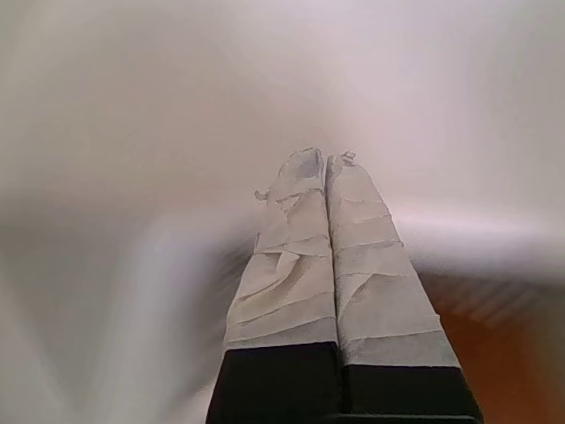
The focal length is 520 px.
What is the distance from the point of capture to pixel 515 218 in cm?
25.7

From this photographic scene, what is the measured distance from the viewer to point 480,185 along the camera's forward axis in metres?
0.265

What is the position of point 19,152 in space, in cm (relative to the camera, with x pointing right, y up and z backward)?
(-12.3, 2.8, -24.1)

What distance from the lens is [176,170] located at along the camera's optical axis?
239 millimetres

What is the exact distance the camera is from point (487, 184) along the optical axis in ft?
0.873

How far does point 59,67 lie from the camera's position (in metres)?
0.276

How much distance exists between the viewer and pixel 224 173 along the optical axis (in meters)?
0.244

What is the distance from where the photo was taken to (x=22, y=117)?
25.6 centimetres

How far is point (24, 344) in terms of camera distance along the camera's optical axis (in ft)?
1.017

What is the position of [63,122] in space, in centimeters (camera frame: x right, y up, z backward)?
(-10.8, 4.4, -25.5)

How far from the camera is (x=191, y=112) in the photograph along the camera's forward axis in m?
0.254

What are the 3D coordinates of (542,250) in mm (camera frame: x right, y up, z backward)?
(124, -18, -254)

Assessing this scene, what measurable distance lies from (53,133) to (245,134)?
0.093 meters
